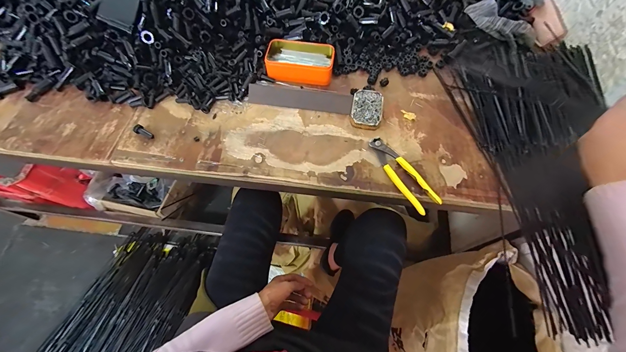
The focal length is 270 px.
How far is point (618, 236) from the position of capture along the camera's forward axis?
29.1 cm

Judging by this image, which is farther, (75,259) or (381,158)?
(75,259)

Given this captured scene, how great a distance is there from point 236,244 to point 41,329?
1082 mm

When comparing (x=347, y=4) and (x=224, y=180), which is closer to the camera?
(x=224, y=180)

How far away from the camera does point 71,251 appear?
1117 mm

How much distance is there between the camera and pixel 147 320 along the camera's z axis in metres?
0.91

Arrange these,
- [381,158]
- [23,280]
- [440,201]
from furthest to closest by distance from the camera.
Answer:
[23,280] > [381,158] > [440,201]

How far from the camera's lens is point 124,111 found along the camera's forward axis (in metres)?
0.55

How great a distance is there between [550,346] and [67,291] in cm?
154.9

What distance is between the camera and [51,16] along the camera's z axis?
1.900 ft

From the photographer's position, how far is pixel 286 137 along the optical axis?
53.4 cm

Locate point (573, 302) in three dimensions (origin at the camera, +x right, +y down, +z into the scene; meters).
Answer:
(0.384, 0.187, 0.394)

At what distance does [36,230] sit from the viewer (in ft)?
3.70

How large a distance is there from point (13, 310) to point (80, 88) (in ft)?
3.47

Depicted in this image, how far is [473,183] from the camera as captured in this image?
0.48 meters

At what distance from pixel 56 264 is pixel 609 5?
1.84 m

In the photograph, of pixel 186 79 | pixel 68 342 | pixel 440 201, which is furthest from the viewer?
pixel 68 342

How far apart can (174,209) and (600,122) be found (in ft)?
3.85

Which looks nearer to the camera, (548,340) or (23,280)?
(548,340)

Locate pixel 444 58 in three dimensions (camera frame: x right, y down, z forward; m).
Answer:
(0.299, -0.266, 0.604)

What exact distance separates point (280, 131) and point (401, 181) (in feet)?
0.83

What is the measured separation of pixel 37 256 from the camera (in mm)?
1091

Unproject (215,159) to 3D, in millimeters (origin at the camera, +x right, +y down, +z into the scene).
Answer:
(-184, -31, 506)
